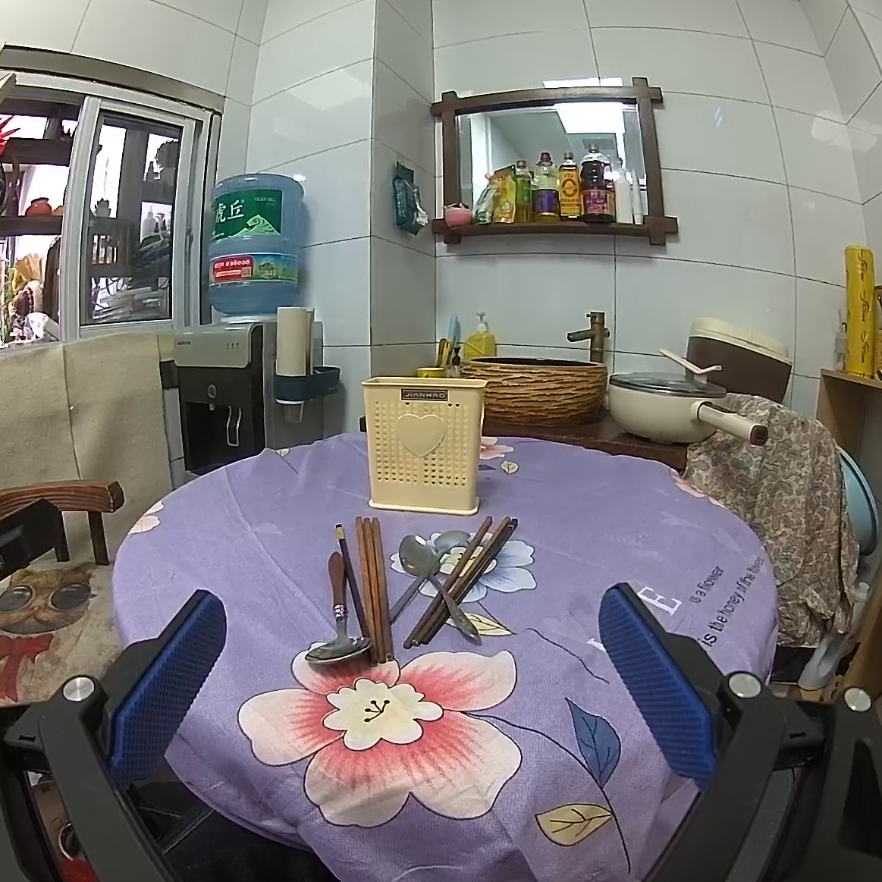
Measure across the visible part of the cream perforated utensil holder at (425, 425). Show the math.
True size ≈ 12.9 cm
Edges: (368, 443), (479, 447)
Size in the image = √((479 − 368)² + (447 − 443)²) = 111 px
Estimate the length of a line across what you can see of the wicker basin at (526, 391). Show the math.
True size ≈ 14.9 cm
Edges: (534, 424), (536, 358)
Size in the image = √((536 − 534)² + (424 − 358)²) = 66 px
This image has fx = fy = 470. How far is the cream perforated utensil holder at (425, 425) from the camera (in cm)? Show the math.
Depth = focal length × true size ÷ size in the image = 470 × 12.9 ÷ 111 = 54.6 cm
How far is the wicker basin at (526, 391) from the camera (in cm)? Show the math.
Depth = focal length × true size ÷ size in the image = 470 × 14.9 ÷ 66 = 106.1 cm
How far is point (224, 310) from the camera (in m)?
1.126
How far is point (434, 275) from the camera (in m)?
1.477
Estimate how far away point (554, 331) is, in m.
1.354
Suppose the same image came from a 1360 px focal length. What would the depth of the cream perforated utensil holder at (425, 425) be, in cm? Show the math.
Depth = focal length × true size ÷ size in the image = 1360 × 12.9 ÷ 111 = 158.1 cm
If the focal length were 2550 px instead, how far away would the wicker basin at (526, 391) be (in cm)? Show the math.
Depth = focal length × true size ÷ size in the image = 2550 × 14.9 ÷ 66 = 575.7 cm
